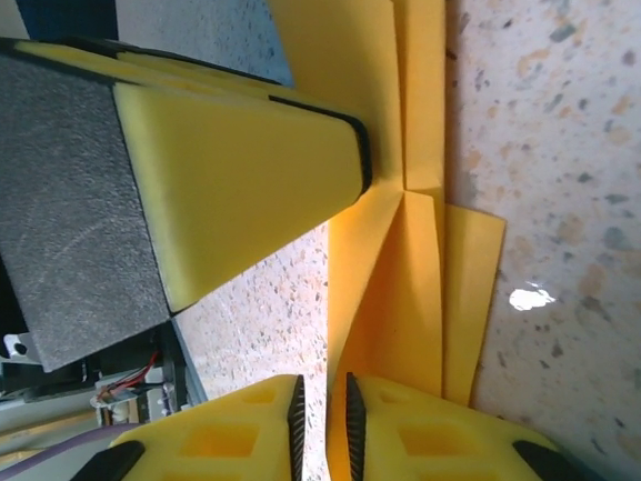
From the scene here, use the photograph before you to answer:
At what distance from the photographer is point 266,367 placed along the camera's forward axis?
0.183 m

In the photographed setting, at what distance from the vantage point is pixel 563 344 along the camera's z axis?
0.062 metres

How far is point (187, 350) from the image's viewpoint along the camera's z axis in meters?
0.364

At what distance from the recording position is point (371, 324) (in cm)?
9.2

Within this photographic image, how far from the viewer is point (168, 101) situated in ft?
0.193

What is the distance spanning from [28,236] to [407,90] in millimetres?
69

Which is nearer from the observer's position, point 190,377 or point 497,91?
point 497,91

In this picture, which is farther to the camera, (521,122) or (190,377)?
(190,377)

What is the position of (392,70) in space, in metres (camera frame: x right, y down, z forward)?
(0.013, -0.031, 0.078)

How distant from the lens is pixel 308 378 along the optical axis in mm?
145

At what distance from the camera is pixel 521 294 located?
67 mm

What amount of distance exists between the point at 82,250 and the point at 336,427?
6.2 centimetres

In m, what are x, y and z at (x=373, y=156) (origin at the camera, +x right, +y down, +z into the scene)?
(0.011, -0.017, 0.087)

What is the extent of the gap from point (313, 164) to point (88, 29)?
0.670 m

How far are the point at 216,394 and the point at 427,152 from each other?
251 millimetres

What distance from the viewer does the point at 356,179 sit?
7.7cm

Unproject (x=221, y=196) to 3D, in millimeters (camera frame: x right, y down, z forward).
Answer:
(-15, -7, 65)

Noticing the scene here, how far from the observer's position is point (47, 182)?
66 mm

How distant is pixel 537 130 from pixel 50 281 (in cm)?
8.1

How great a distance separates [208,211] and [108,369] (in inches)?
16.59
